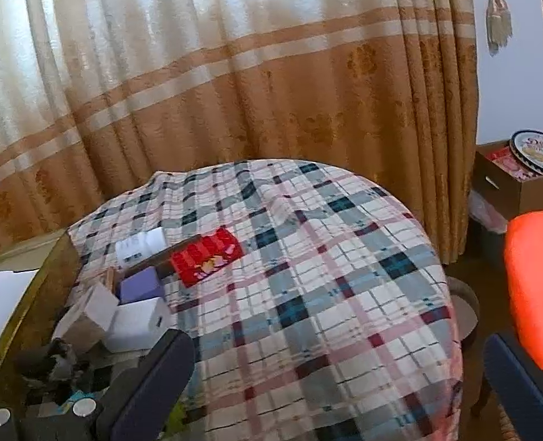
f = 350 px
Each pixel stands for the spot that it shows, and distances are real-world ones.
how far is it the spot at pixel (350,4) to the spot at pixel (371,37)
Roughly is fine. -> 10 cm.
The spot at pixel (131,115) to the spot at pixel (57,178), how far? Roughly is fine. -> 24 cm.
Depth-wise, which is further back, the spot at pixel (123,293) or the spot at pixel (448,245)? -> The spot at pixel (448,245).
